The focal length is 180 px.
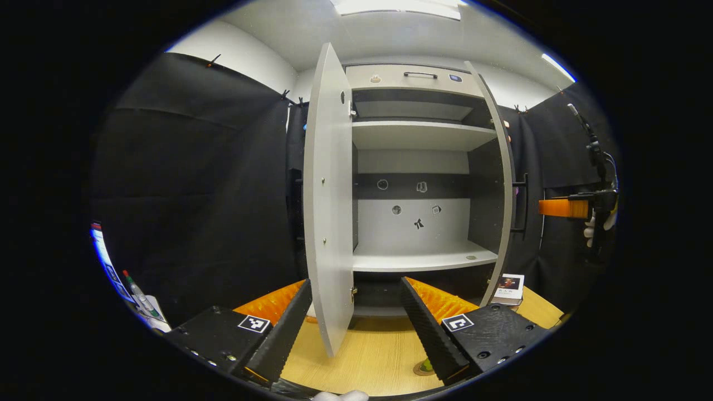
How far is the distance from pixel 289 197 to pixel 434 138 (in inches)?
38.58

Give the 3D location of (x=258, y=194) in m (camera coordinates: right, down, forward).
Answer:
(-0.581, -0.060, 0.910)

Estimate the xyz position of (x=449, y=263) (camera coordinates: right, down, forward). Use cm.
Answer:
(26.4, 20.0, 46.2)

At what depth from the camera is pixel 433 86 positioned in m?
0.417

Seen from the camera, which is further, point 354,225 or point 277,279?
point 277,279

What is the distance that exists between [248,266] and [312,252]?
879mm

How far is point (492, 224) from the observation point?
0.496 metres

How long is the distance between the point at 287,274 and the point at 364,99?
49.44 inches

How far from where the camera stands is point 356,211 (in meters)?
0.677

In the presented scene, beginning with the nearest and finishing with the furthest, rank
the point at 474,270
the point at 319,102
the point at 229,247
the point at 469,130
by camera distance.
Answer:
the point at 319,102, the point at 469,130, the point at 474,270, the point at 229,247

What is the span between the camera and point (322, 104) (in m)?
0.223

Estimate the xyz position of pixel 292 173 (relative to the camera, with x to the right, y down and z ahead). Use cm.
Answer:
(-46.1, -23.4, 114.7)

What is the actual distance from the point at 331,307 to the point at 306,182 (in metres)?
0.232

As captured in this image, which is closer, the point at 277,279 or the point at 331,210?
the point at 331,210

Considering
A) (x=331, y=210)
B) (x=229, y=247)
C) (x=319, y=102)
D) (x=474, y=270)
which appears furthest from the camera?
(x=229, y=247)

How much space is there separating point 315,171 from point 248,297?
1.034 metres

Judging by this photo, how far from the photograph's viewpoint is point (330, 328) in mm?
240

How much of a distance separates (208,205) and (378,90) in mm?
870

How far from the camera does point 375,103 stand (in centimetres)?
55.4

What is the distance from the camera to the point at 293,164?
114.3 centimetres

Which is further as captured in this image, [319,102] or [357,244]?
[357,244]

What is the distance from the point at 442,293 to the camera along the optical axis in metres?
0.110

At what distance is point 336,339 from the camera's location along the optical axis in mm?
272
